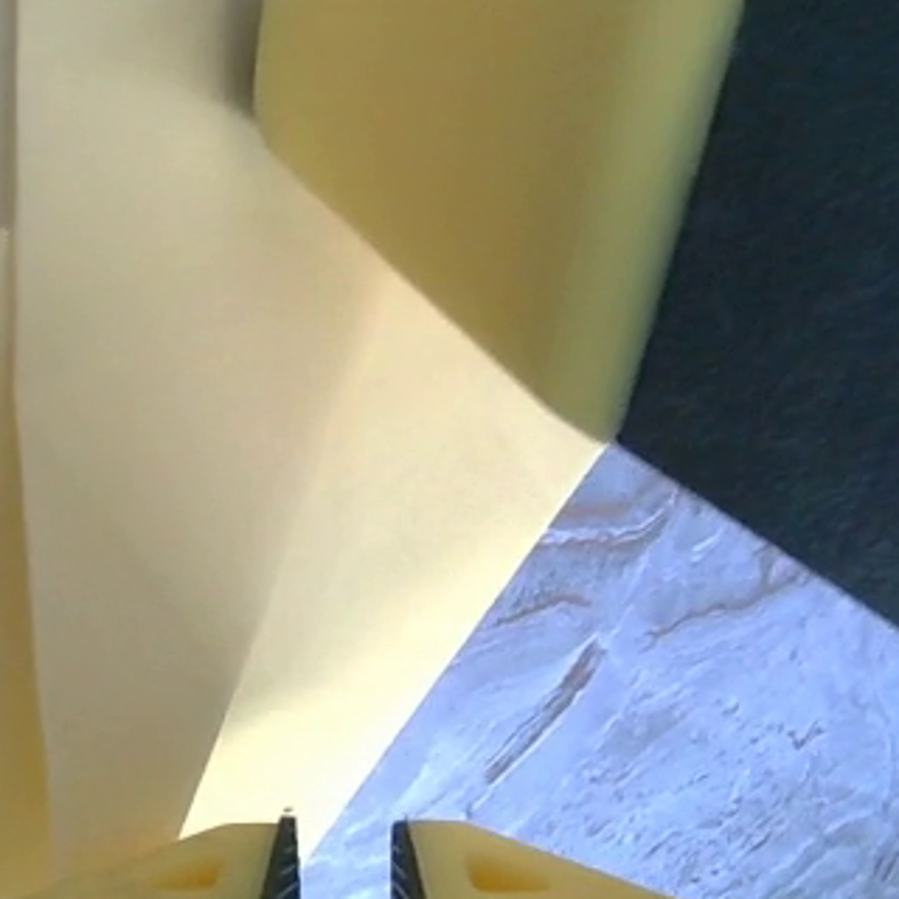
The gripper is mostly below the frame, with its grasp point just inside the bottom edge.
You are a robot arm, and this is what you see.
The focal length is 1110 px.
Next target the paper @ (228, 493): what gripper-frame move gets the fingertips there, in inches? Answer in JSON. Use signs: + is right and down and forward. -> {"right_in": -0.4, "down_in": -1.1, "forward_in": 0.7}
